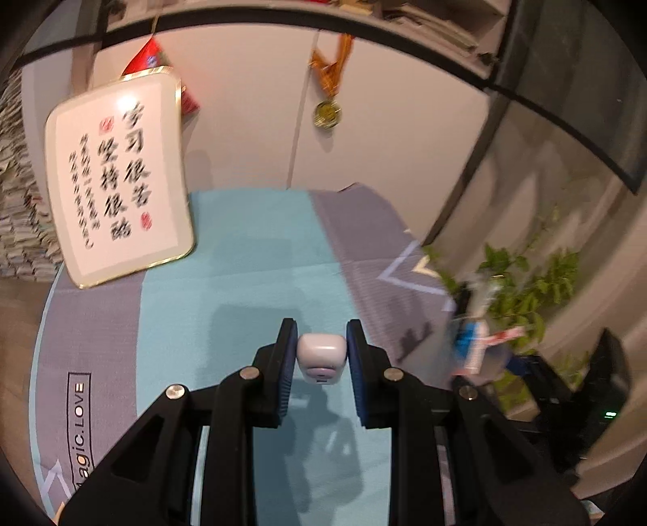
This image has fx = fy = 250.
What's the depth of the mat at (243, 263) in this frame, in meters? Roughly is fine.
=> 0.29 meters.
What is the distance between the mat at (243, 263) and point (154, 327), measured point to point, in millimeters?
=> 134 millimeters.
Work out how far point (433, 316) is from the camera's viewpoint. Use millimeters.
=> 300 millimeters.
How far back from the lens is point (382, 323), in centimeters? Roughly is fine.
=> 28 centimeters.
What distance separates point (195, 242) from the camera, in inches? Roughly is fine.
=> 12 inches.
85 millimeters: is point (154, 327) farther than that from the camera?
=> Yes.
